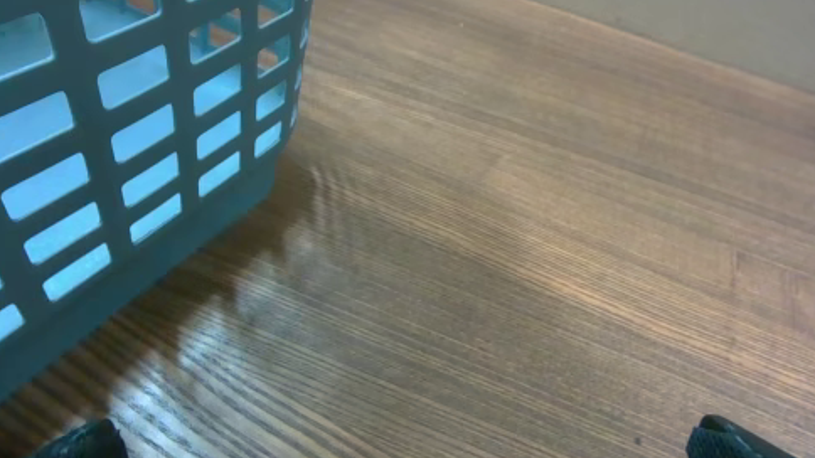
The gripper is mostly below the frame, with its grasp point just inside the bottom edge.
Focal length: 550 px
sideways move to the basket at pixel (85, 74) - Left by 9.1 cm.
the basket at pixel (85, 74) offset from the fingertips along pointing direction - 8.9 cm.
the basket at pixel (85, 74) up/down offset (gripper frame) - Up by 5.1 cm.
